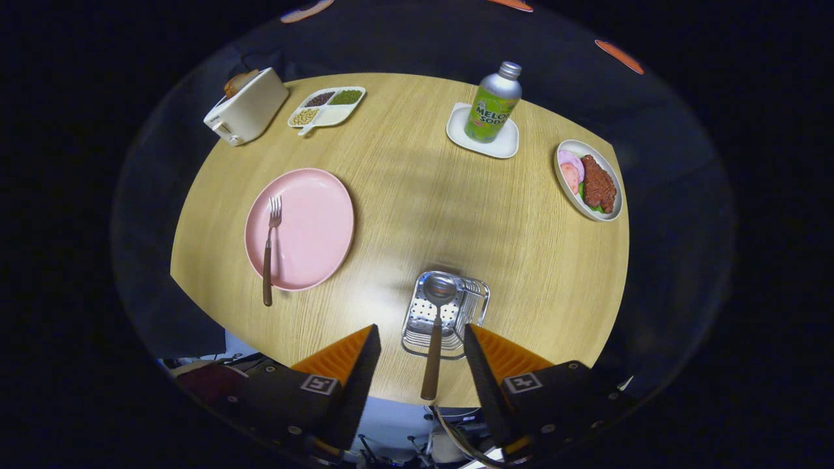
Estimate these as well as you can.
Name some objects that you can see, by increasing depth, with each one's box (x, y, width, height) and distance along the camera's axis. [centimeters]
- green soda bottle: [465, 61, 57, 82], 19.6 cm
- fork with brown handle: [263, 195, 18, 111], 29.0 cm
- pink plate: [244, 168, 110, 123], 29.1 cm
- white divided plate: [287, 86, 79, 42], 31.8 cm
- white divided plate: [553, 139, 71, 82], 32.0 cm
- white divided plate: [446, 102, 73, 57], 32.9 cm

